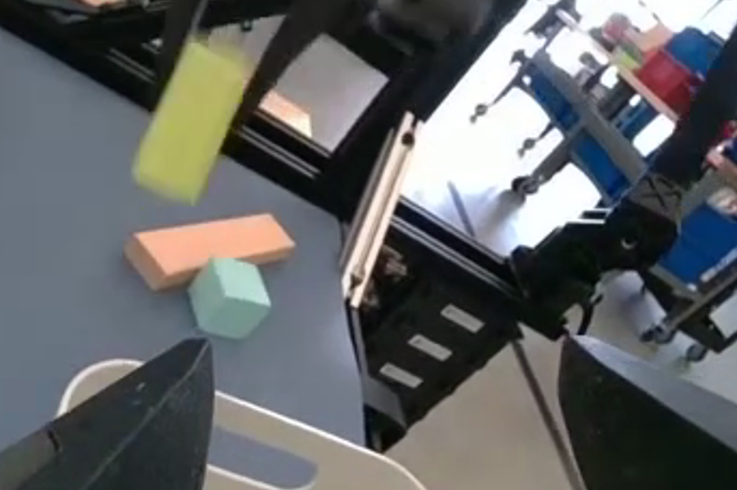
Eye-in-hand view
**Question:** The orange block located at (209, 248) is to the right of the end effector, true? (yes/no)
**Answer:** No

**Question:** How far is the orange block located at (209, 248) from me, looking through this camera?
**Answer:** ~15.6 inches

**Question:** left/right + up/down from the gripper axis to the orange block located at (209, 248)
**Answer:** 2.9 inches left, 3.0 inches down

